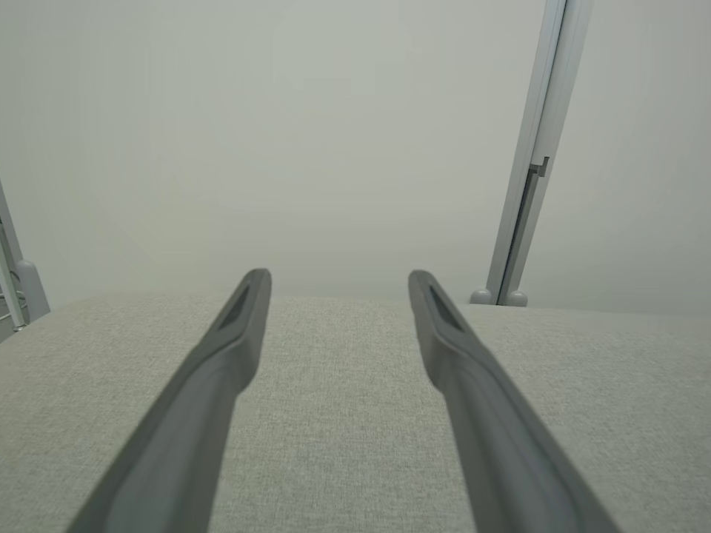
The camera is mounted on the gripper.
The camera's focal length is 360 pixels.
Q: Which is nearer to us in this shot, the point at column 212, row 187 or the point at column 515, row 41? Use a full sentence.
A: Looking at the point at column 212, row 187 and the point at column 515, row 41, the camera sits closer to the point at column 515, row 41.
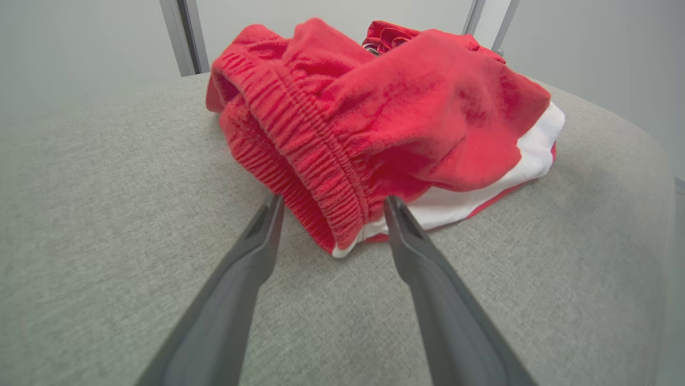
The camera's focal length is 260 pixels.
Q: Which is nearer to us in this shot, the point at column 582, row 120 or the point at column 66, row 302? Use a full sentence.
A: Looking at the point at column 582, row 120 and the point at column 66, row 302, the camera sits closer to the point at column 66, row 302.
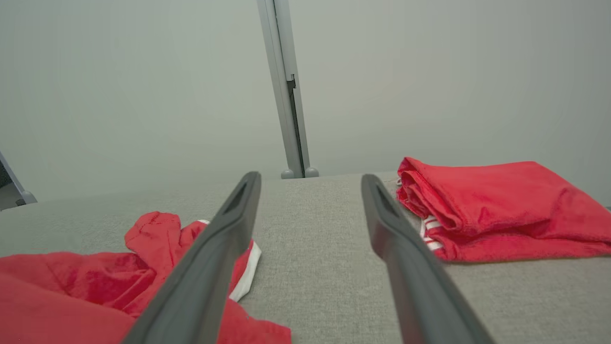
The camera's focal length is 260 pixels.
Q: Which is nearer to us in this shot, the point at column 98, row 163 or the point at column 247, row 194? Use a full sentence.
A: Looking at the point at column 98, row 163 and the point at column 247, row 194, the camera sits closer to the point at column 247, row 194.
